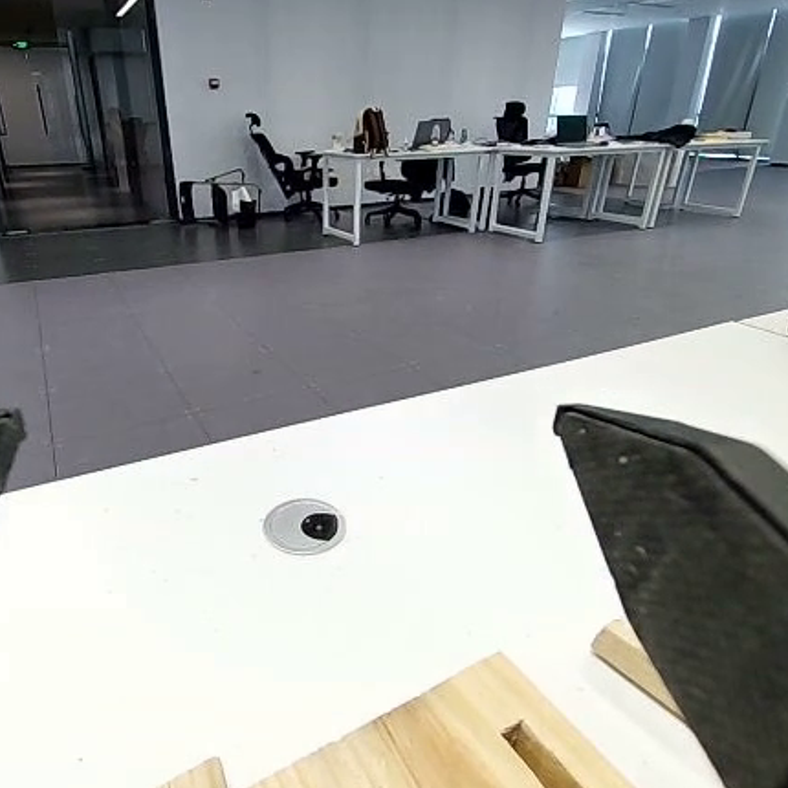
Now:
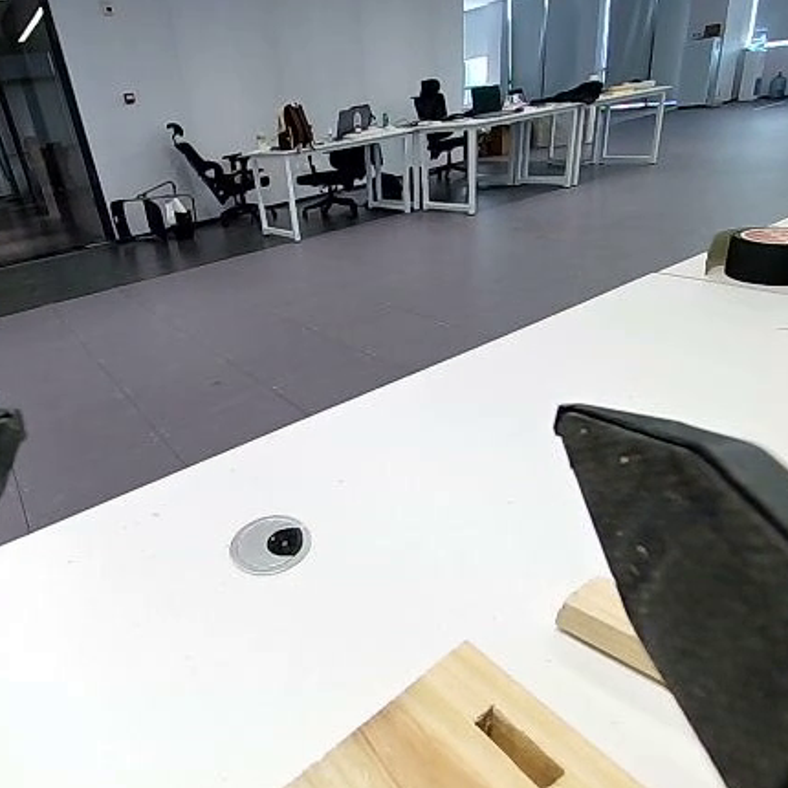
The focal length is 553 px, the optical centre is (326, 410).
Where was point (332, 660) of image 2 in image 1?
[355, 648]
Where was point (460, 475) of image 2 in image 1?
[505, 489]
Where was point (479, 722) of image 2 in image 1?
[505, 734]
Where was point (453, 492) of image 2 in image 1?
[496, 504]
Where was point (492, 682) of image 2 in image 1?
[522, 697]
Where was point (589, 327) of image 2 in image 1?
[654, 364]
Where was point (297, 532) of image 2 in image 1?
[333, 518]
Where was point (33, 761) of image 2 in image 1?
[49, 693]
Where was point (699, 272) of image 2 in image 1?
[781, 327]
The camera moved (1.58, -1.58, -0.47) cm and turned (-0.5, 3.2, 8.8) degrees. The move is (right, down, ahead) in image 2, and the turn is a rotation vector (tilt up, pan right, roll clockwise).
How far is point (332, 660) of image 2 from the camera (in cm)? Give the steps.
Same point in image 1: (355, 648)
Lens distortion: small
Corrected for the turn = (355, 648) rotated by (0.5, -3.2, -8.8) degrees = (360, 637)
Shift in x = 360 − 332 = 28 px
Pixels from centre = 360 − 326 = 34 px
Depth = (focal length × move right − pixels from centre × move ahead) ÷ shift = (553 × 1.58 − 34 × (-0.47)) ÷ 28 = (873.74 − (-15.98)) ÷ 28 = 889.72 ÷ 28 = 31.8 cm
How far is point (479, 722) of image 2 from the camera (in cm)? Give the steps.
Same point in image 1: (505, 734)
Lens distortion: small
Corrected for the turn = (505, 734) rotated by (0.5, -3.2, -8.8) degrees = (516, 694)
Shift in x = 516 − 479 = 37 px
Pixels from centre = 516 − 326 = 190 px
Depth = (focal length × move right − pixels from centre × move ahead) ÷ shift = (553 × 1.58 − 190 × (-0.47)) ÷ 37 = (873.74 − (-89.3)) ÷ 37 = 963.04 ÷ 37 = 26.0 cm
